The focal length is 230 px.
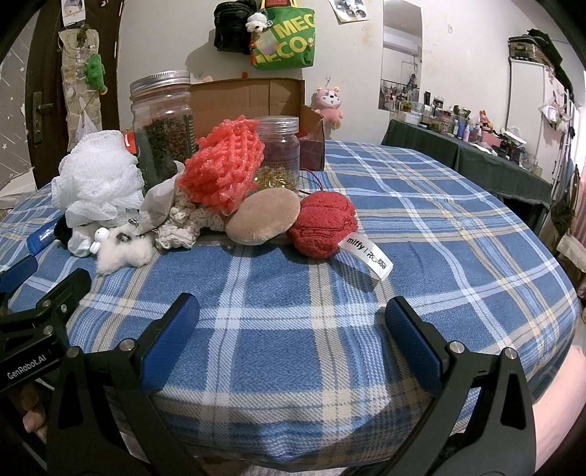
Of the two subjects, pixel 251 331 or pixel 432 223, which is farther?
pixel 432 223

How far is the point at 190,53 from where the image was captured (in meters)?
0.941

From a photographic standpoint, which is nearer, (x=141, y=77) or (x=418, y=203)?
(x=418, y=203)

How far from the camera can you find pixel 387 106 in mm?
1179

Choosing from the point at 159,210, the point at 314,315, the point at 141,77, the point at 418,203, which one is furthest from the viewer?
the point at 141,77

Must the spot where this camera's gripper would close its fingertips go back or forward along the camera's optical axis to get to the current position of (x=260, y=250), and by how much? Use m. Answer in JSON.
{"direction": "forward", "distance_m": 0.020}

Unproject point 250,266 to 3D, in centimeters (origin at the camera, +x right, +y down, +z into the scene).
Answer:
(-2.5, 2.0, 13.5)

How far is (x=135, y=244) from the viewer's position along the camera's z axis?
130mm

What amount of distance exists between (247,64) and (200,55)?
31.6 cm

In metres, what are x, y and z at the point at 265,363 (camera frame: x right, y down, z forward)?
(-0.011, 0.054, 0.083)

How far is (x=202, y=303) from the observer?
109 millimetres

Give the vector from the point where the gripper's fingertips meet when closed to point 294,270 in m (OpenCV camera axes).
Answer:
(0.001, -0.015, 0.004)

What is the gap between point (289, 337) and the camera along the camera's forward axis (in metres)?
0.095

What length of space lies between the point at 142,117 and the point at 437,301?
250 millimetres

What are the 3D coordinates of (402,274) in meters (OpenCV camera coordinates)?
(0.071, 0.026, 0.130)

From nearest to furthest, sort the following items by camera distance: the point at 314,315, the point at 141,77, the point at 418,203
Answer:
1. the point at 314,315
2. the point at 418,203
3. the point at 141,77

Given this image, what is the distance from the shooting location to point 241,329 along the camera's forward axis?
9.7 cm

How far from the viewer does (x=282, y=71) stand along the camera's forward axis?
41.89 inches

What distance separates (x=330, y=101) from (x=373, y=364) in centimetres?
129.9

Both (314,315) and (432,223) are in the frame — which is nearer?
(314,315)

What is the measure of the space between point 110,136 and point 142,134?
0.034 m

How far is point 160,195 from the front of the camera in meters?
0.128

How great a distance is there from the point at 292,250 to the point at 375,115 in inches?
55.59

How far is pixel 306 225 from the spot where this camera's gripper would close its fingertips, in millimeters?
43

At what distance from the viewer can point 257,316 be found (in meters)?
0.105

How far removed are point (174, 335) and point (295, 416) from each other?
5.7 cm

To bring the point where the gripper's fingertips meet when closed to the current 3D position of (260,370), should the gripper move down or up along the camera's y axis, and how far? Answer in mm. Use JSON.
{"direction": "down", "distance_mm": 20}
